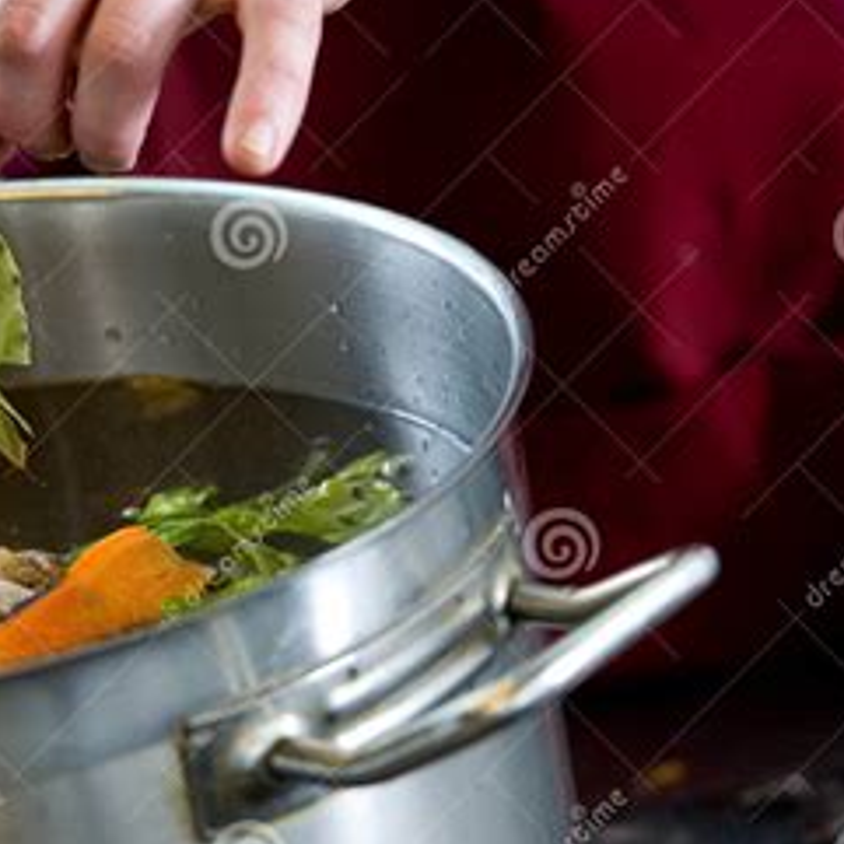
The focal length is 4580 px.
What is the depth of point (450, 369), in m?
1.195
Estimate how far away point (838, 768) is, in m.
1.371
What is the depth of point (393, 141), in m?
1.454
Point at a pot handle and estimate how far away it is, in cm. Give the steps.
Pixel: (523, 681)
Opposite edges: (278, 779), (716, 558)
Span in the image = sqrt((716 - 278)^2 + (779 - 558)^2) = 491 px
True span ≈ 10.9 cm
Distance = focal length * true span / span in the image = 4580 * 10.9 / 491 = 101.7 cm
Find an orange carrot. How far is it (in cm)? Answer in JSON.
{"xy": [85, 604], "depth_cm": 111.9}
